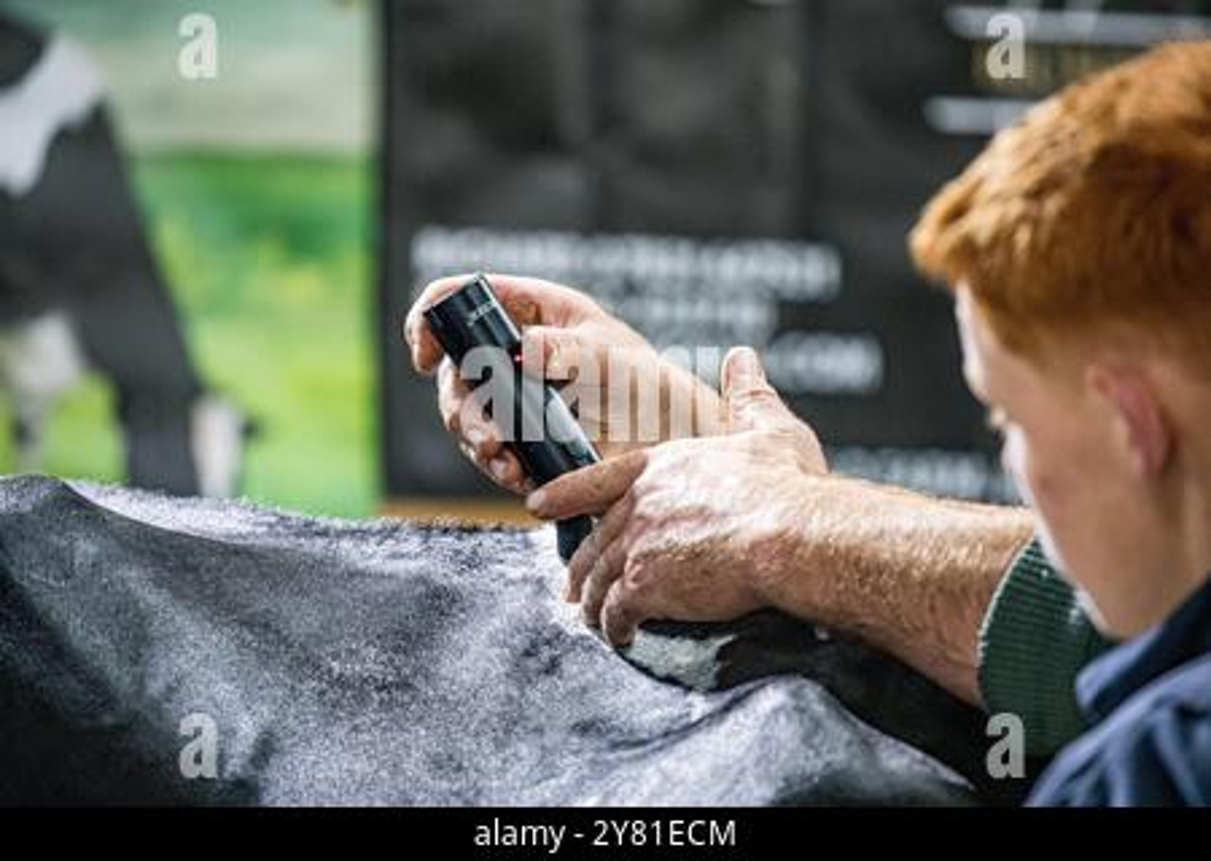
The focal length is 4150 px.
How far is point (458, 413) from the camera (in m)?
2.058
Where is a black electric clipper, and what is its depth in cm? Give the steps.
Location: (528, 396)
Opposite edges: (458, 289), (590, 531)
Size in pixels = sqrt((590 - 458)^2 + (531 - 289)^2) = 276 px
Actual size ≈ 13.5 cm
Depth = focal length * actual size / size in pixels = 4150 * 13.5 / 276 = 203.0 cm
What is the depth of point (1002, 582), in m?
2.002
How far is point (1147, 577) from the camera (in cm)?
180.6
